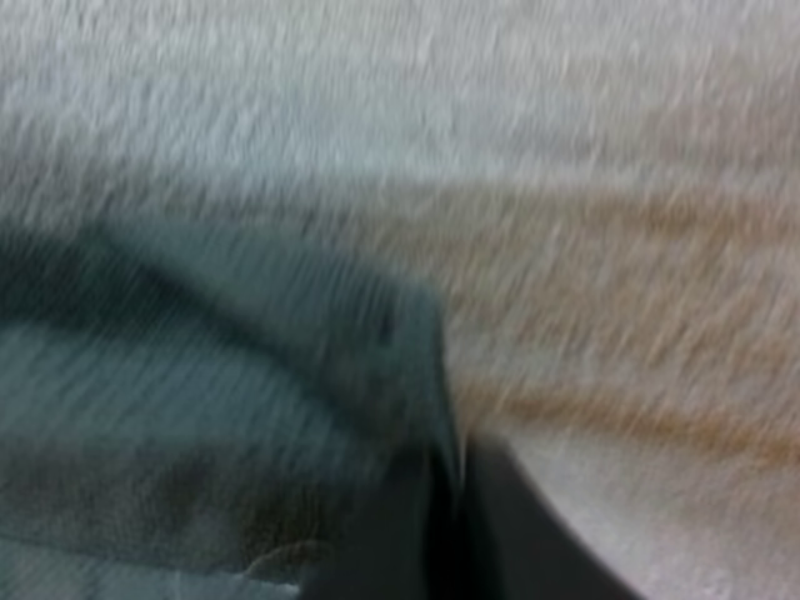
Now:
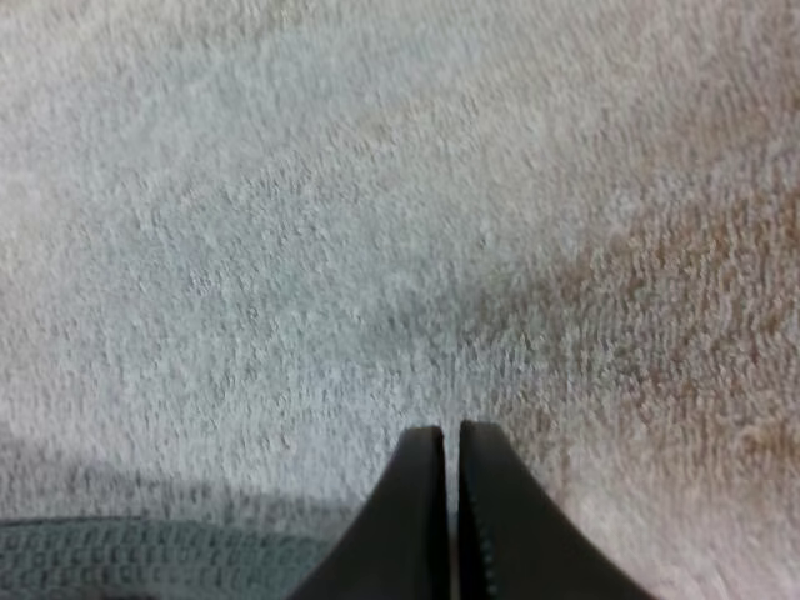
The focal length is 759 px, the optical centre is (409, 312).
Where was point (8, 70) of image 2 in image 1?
out of view
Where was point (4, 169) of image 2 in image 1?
out of view
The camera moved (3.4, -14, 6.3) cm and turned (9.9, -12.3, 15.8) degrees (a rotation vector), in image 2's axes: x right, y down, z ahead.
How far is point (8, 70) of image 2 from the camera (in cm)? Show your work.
In image 1: out of view, so can't triangulate
Depth ≈ 27.9 cm
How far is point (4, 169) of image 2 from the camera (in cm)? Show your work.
In image 1: out of view, so can't triangulate
Depth ≈ 27.5 cm
